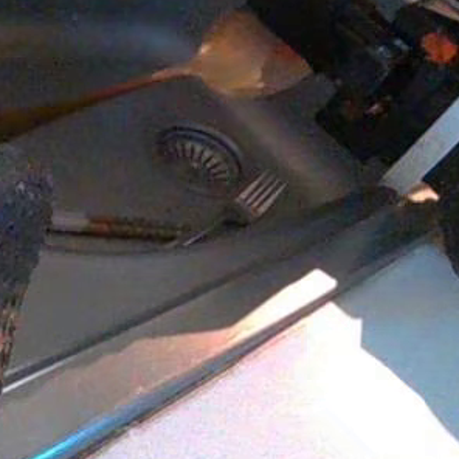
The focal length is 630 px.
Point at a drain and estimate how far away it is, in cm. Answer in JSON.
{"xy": [199, 155], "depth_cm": 57.9}
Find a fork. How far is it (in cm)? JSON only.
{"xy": [264, 189], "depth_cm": 56.9}
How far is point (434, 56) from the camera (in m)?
0.24
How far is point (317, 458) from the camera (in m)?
0.18
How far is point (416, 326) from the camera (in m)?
0.24
